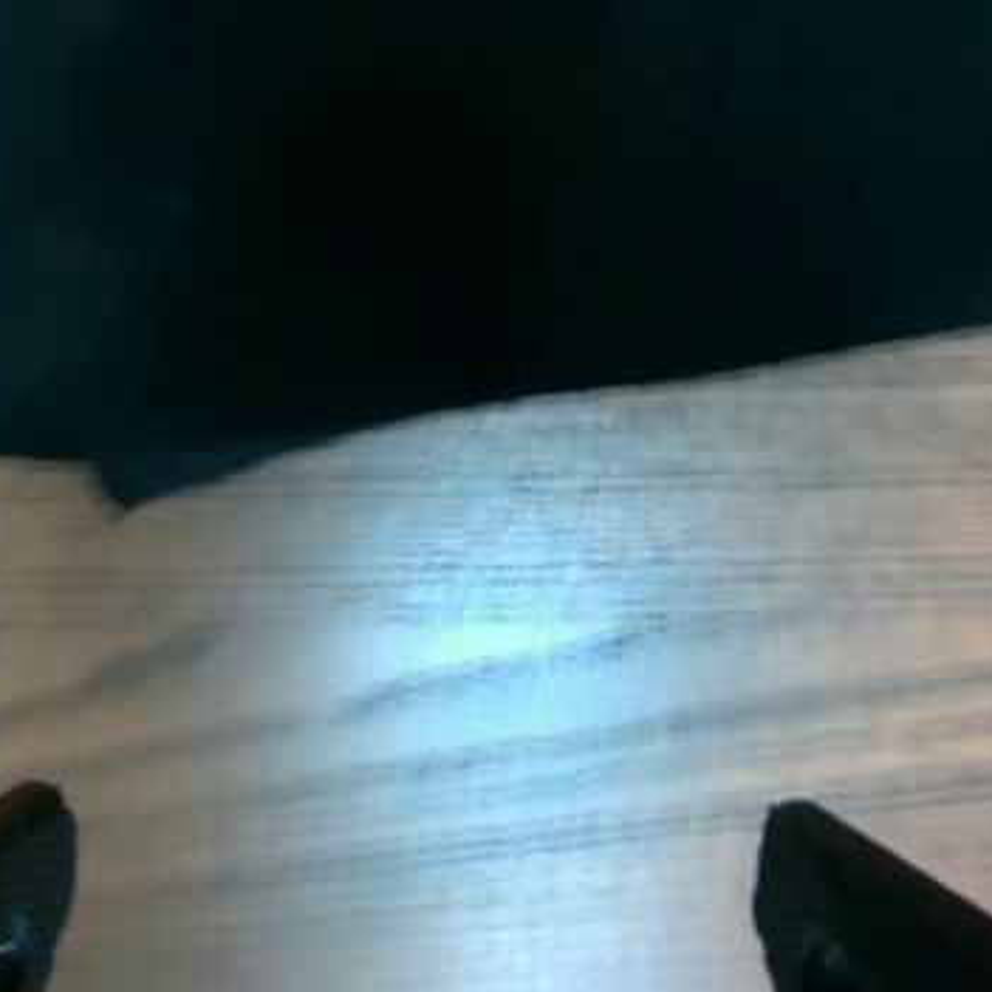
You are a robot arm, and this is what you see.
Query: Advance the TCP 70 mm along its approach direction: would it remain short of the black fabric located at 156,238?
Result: no
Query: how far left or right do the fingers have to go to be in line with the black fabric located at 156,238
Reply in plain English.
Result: Should be 33 mm to the left.
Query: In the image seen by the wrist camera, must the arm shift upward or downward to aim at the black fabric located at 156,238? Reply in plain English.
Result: It's up.
